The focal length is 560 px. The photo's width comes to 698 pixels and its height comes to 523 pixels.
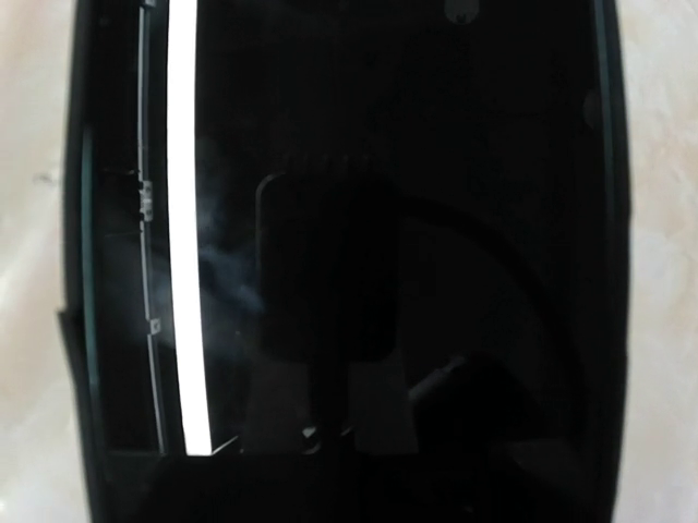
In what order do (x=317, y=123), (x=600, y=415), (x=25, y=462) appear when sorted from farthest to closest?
1. (x=600, y=415)
2. (x=317, y=123)
3. (x=25, y=462)

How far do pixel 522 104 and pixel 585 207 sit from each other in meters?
0.033

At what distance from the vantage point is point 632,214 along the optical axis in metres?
0.149

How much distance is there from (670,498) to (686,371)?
41 mm

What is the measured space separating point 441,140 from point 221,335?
0.068 metres

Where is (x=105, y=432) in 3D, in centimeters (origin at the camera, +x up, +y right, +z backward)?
(-3.3, -4.6, -9.9)

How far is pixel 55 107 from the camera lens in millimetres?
94

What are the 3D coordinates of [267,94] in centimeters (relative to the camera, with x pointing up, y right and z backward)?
(3.5, -1.6, -11.2)

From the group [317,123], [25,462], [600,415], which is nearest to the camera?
[25,462]

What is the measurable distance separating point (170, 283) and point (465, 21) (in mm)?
97

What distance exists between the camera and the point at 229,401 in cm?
10.5

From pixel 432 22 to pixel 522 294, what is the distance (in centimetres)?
7.3

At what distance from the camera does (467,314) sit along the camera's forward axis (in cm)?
13.5

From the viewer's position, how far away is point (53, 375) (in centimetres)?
9.3

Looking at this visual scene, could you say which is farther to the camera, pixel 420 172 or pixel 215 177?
pixel 420 172

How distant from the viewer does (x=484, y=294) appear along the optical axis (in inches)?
5.36

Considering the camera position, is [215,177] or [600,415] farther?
[600,415]

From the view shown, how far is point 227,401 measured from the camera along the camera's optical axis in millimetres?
105

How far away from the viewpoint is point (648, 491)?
0.489 feet

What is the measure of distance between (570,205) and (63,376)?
0.422 feet

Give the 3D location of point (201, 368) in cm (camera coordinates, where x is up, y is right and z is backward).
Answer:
(-2.1, -2.8, -10.6)

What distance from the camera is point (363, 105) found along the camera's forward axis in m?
0.123

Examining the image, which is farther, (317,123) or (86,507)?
(317,123)
